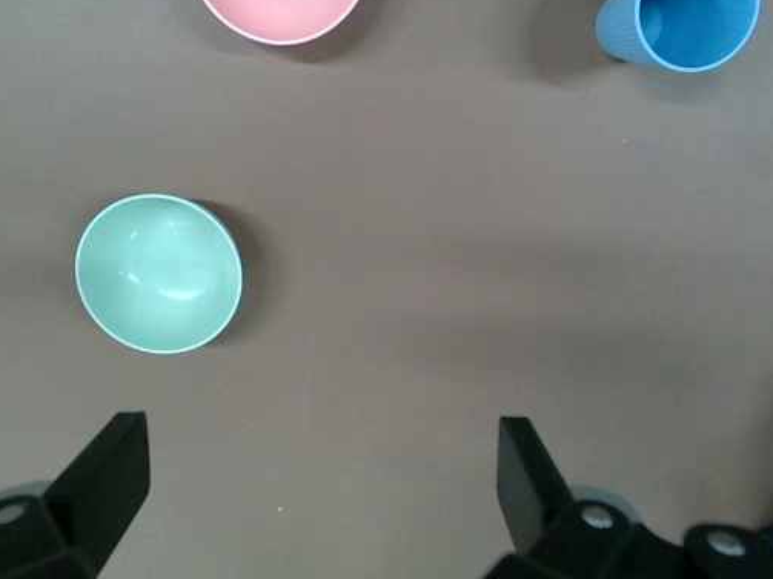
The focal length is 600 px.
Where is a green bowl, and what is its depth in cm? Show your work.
Pixel: (157, 264)
Edge pixels: (76, 273), (242, 273)
Size in pixels = 242 - 76 = 166 px
Actual size ≈ 13.3 cm
Distance from the camera = focal length · actual size / size in pixels = 600 · 13.3 / 166 = 48.1 cm
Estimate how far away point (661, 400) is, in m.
0.56
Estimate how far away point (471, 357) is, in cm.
55.1
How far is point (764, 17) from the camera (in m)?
0.49
